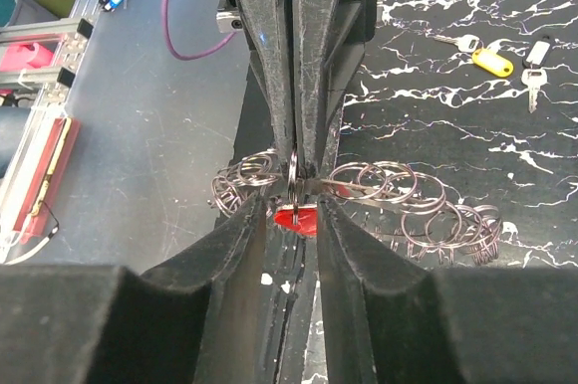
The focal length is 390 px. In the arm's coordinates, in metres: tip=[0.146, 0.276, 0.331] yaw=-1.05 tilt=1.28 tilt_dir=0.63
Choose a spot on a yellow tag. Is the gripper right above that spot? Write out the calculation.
Yellow tag: at (485, 58)
Going straight down, the gripper lands at: (290, 201)
Offset right in the picture ~ 0.138 m
Offset up in the picture ~ 0.240 m
Picture right, in the arm's axes = (cos(yaw), sin(yaw)) = (cos(-1.05), sin(-1.05)) = (0.498, -0.867)
Picture up, in the arm's axes = (-sin(yaw), cos(yaw)) = (0.867, 0.498)
Move = offset right * picture right + offset up * picture up = 0.138 * (0.498, -0.867) + 0.240 * (0.867, 0.498) = (0.277, 0.000) m
Target = tip + move = (0.146, 0.276) + (0.277, 0.000) = (0.423, 0.276) m
Distance to move = sqrt(0.277**2 + 0.000**2) = 0.277 m
Lined up (within 0.02 m)? 0.277 >= 0.02, so no
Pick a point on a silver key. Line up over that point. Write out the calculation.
Silver key: at (534, 78)
Going straight down, the gripper lands at: (290, 201)
Offset right in the picture ~ 0.183 m
Offset up in the picture ~ 0.206 m
Picture right, in the arm's axes = (cos(yaw), sin(yaw)) = (cos(-1.05), sin(-1.05)) = (0.498, -0.867)
Picture up, in the arm's axes = (-sin(yaw), cos(yaw)) = (0.867, 0.498)
Move = offset right * picture right + offset up * picture up = 0.183 * (0.498, -0.867) + 0.206 * (0.867, 0.498) = (0.270, -0.056) m
Target = tip + move = (0.146, 0.276) + (0.270, -0.056) = (0.416, 0.220) m
Distance to move = sqrt(0.270**2 + (-0.056)**2) = 0.276 m
Lined up to begin with (within 0.02 m)? 0.276 >= 0.02, so no
